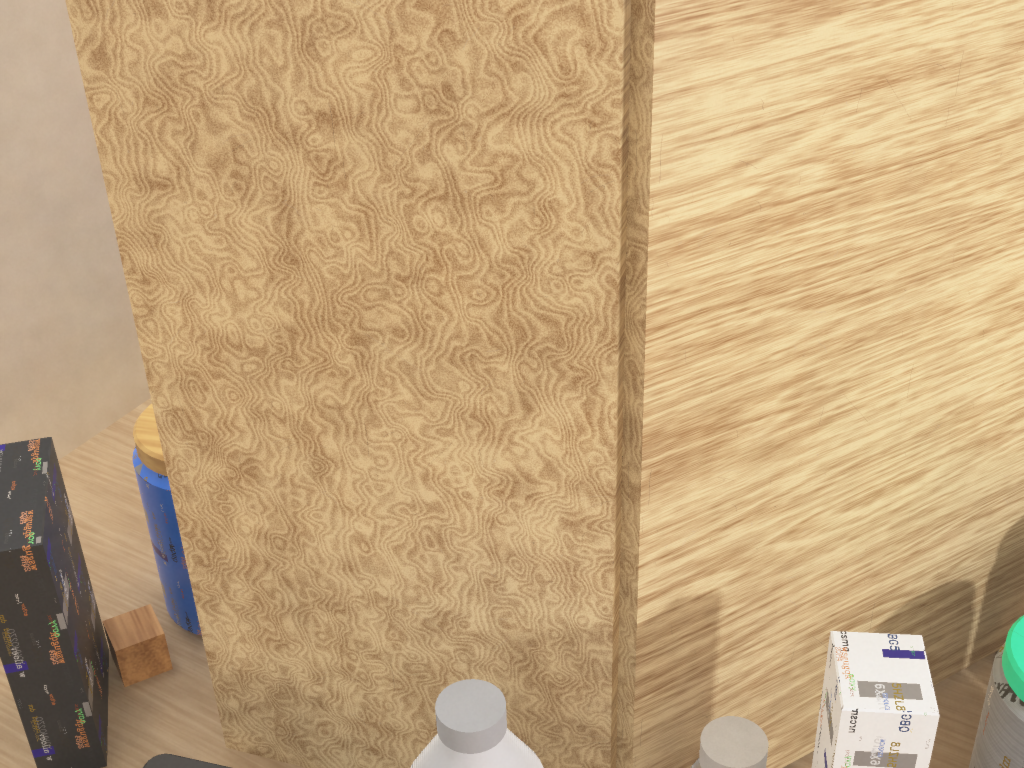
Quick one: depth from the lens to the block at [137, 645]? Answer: The picture puts the block at [137, 645] at a depth of 0.791 meters.
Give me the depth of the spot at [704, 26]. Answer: Measured from the camera, the spot at [704, 26] is 0.463 meters away.
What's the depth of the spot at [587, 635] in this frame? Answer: Seen from the camera, the spot at [587, 635] lies at a depth of 0.620 meters.
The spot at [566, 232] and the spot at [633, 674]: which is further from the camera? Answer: In this photo, of the spot at [566, 232] and the spot at [633, 674], the more distant one is the spot at [633, 674].
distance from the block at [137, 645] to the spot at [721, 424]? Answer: Going straight from the block at [137, 645] to the spot at [721, 424] covers 0.407 meters.
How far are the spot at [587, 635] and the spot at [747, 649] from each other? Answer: The spot at [747, 649] lies at a distance from the spot at [587, 635] of about 0.092 meters.
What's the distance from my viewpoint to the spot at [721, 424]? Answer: The distance between the camera and the spot at [721, 424] comes out to 0.568 meters.
